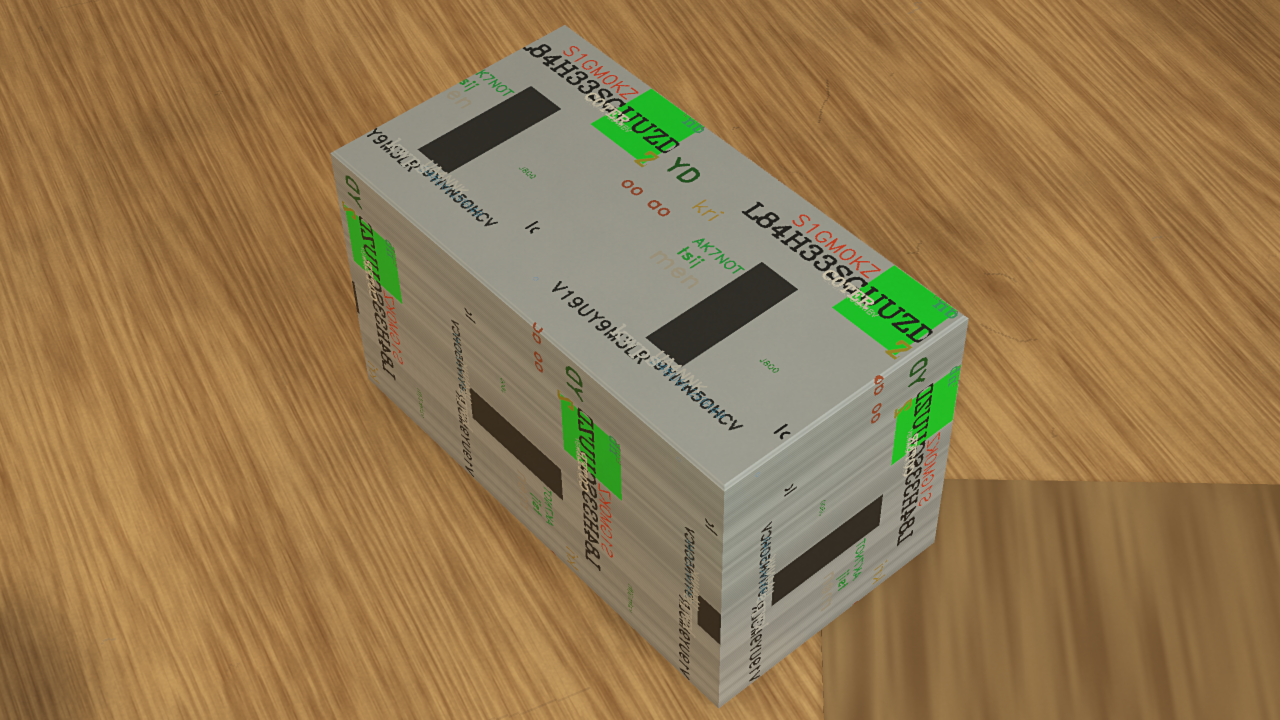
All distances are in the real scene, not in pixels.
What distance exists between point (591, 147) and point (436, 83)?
0.474 feet

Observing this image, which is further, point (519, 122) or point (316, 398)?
point (316, 398)

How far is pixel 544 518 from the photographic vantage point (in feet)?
1.477

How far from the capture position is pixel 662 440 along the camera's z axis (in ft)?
1.258

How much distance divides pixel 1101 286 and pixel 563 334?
0.571 ft

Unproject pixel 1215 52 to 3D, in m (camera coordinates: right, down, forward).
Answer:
(0.164, -0.087, 0.575)

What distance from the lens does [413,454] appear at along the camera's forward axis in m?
0.479

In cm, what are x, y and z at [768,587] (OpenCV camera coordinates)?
(2.6, 4.6, 41.1)

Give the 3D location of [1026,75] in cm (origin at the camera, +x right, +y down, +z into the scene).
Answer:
(10.9, -8.0, 56.9)

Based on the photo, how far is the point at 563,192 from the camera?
1.405 ft

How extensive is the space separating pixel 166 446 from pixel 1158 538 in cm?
23.2

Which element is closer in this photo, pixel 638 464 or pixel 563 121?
pixel 638 464

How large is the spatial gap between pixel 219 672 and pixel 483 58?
213mm

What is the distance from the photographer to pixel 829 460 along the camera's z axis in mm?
397

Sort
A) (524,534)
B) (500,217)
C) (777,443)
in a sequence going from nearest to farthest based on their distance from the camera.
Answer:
1. (777,443)
2. (500,217)
3. (524,534)

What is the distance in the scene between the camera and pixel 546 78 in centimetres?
45.4

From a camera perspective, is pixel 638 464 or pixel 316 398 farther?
pixel 316 398

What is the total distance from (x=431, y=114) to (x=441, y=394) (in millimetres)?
64

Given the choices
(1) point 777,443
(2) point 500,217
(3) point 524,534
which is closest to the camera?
(1) point 777,443

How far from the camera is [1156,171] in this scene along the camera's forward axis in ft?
1.777

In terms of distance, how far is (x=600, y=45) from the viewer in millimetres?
581

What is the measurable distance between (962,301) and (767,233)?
0.351 ft

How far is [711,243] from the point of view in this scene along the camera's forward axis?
417 millimetres
